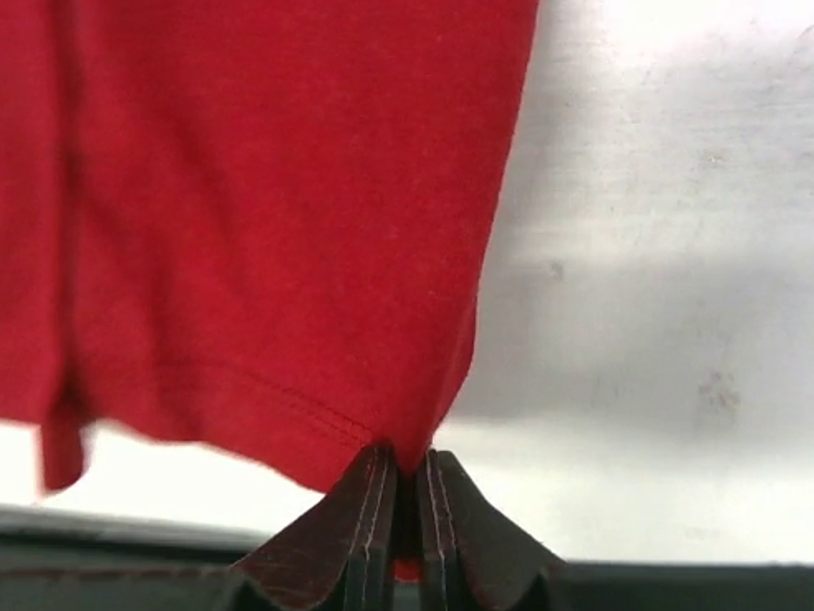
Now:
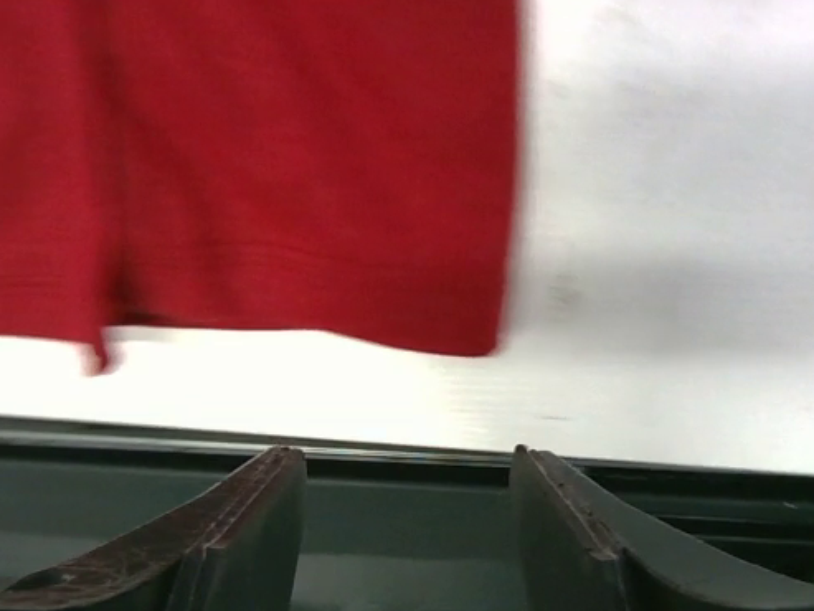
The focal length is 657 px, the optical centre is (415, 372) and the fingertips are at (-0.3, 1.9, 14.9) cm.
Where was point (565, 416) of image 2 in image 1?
[715, 529]
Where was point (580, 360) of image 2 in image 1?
[735, 468]
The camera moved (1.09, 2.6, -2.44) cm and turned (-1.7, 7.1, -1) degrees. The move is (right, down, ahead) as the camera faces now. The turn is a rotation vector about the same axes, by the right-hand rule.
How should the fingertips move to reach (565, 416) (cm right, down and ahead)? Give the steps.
Same point in image 1: (715, 529)
Lens distortion: small
Without the rotation = (715, 529) rotated by (1.7, -7.1, 1) degrees = (617, 506)
Shift in y = 506 − 416 = 90 px
Pixels from centre = 506 − 372 = 134 px
Depth = (focal length × move down − pixels from centre × move ahead) / shift = (657 × 2.6 − 134 × (-2.44)) / 90 = (1708.2 − (-326.96)) / 90 = 2035.16 / 90 = 22.6 cm
Right of the camera = (x − centre x) × depth / focal length = (565 − 415) × 22.6 / 657 = 5.2 cm
Down from the camera = (y − centre y) × depth / focal length = (416 − 372) × 22.6 / 657 = 1.5 cm
Offset = (right, down, depth) − fingertips = (5.2, 1.5, 22.6) − (-0.3, 1.9, 14.9) = (5.5, -0.4, 7.7) cm
Between the fingers? no
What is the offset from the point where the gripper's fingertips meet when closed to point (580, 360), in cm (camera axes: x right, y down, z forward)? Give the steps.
Same point in image 1: (735, 468)
Lens distortion: small
Without the rotation = (735, 468) rotated by (1.7, -7.1, 1) degrees = (637, 448)
Shift in y = 448 − 360 = 88 px
Pixels from centre = 448 − 372 = 76 px
Depth = (focal length × move down − pixels from centre × move ahead) / shift = (657 × 2.6 − 76 × (-2.44)) / 88 = (1708.2 − (-185.44)) / 88 = 1893.64 / 88 = 21.5 cm
Right of the camera = (x − centre x) × depth / focal length = (580 − 415) × 21.5 / 657 = 5.4 cm
Down from the camera = (y − centre y) × depth / focal length = (360 − 372) × 21.5 / 657 = -0.4 cm
Offset = (right, down, depth) − fingertips = (5.4, -0.4, 21.5) − (-0.3, 1.9, 14.9) = (5.7, -2.3, 6.6) cm
Between the fingers? no
